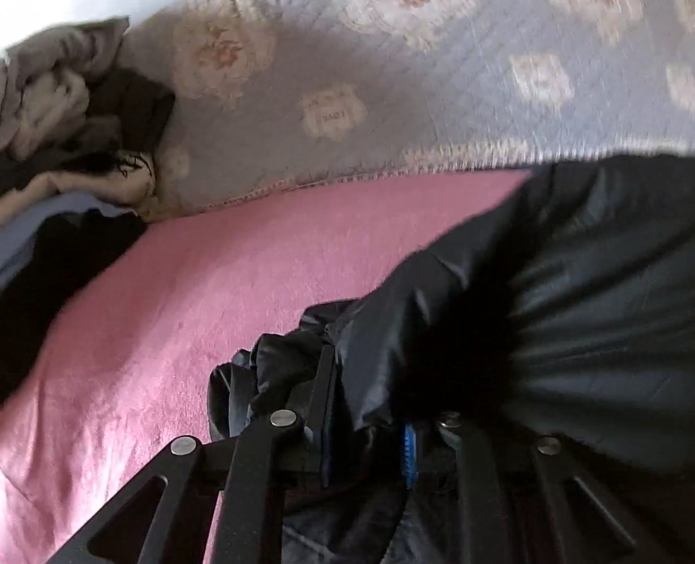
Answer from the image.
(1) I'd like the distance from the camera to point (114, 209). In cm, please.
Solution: Point (114, 209) sits about 35.8 centimeters away.
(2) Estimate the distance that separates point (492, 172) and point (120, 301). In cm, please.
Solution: It comes to 41.4 centimeters.
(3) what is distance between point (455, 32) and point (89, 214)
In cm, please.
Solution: Estimated: 52.7 centimeters.
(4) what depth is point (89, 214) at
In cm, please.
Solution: Approximately 30.9 centimeters.
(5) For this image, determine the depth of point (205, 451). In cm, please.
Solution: Approximately 7.1 centimeters.
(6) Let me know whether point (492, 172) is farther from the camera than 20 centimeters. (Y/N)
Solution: Y
